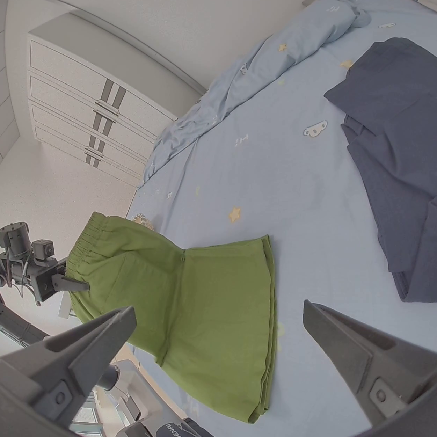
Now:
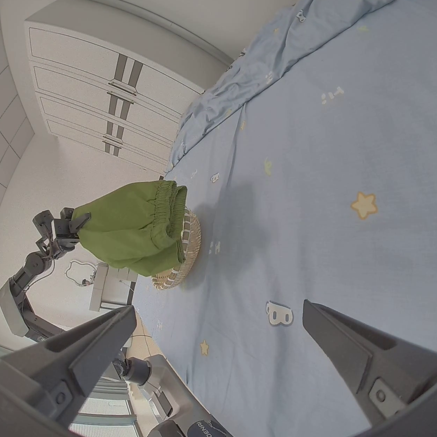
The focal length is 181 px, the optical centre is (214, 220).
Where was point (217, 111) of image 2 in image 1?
[179, 141]
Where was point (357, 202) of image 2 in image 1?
[231, 212]
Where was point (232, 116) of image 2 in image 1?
[188, 147]
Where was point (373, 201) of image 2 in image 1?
[239, 211]
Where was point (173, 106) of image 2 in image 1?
[150, 128]
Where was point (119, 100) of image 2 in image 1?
[103, 118]
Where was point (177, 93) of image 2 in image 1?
[154, 118]
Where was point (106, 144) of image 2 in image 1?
[87, 155]
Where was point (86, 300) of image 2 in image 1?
[56, 307]
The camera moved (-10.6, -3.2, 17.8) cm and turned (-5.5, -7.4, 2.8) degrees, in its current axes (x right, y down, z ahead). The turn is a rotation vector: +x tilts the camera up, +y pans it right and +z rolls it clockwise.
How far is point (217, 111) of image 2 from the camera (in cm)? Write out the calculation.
In image 1: (179, 141)
Lens distortion: too large to triangulate
Depth by eye ≈ 70.5 cm
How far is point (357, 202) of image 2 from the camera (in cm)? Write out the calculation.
In image 1: (231, 212)
Lens distortion: too large to triangulate
Depth by eye ≈ 20.4 cm
